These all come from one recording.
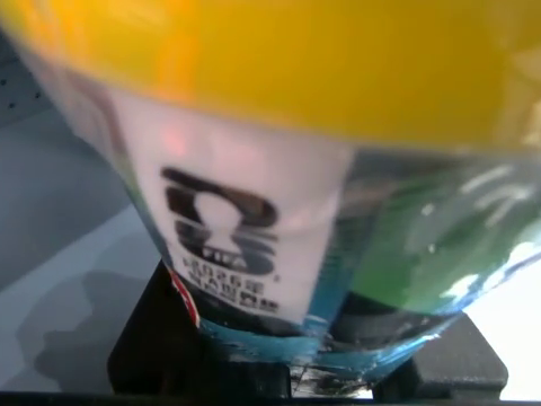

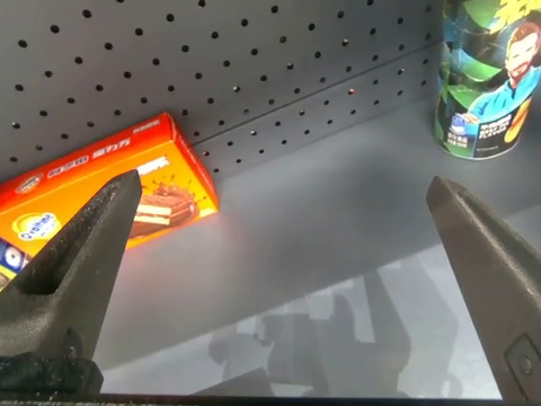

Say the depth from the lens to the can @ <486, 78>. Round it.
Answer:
About 0.27 metres
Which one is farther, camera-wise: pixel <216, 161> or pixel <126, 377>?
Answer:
Pixel <216, 161>
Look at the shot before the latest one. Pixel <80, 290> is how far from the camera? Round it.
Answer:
About 0.26 metres
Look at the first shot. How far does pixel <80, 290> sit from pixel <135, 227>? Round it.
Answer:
About 0.06 metres
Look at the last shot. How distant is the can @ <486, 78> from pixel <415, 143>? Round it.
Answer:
About 0.09 metres
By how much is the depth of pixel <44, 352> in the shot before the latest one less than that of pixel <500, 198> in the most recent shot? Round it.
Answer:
0.08 metres
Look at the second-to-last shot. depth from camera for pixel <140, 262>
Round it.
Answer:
About 0.28 metres
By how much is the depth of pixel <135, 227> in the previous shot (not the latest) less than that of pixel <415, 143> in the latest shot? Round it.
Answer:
0.06 metres
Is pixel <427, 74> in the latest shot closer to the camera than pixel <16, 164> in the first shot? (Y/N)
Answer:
N
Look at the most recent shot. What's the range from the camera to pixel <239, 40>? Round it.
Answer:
About 0.29 metres
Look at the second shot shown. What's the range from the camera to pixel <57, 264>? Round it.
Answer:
About 0.09 metres
